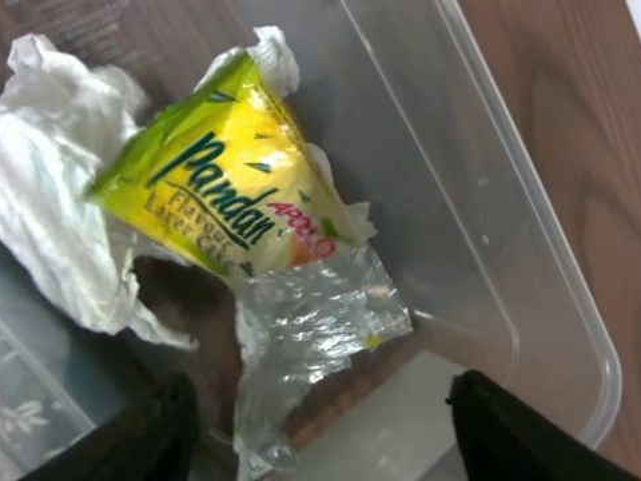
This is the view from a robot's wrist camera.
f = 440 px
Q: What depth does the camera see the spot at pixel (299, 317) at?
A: ~156 mm.
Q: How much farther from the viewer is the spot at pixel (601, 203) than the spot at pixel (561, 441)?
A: ~211 mm.
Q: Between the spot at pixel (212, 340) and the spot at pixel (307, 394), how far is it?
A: ~51 mm.
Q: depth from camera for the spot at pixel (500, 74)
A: ~242 mm.
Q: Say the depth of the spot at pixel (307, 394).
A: ~196 mm.
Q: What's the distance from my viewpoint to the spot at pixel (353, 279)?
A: ~154 mm.
